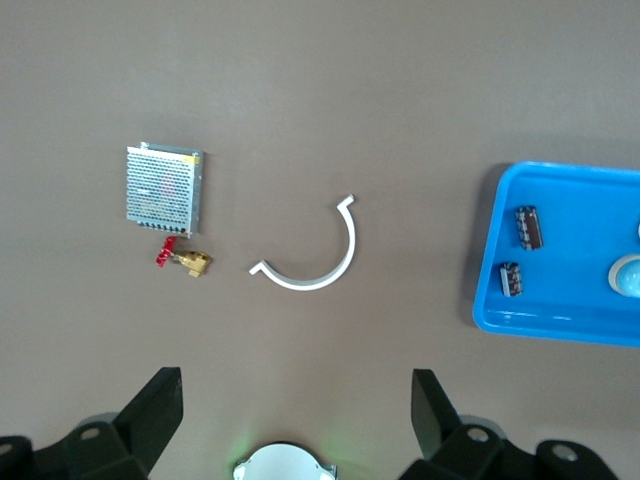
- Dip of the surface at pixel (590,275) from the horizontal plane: 0 degrees
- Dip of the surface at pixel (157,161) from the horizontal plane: 3 degrees
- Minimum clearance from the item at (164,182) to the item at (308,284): 101 mm
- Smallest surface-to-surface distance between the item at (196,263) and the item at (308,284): 66 mm
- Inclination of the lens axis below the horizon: 75 degrees
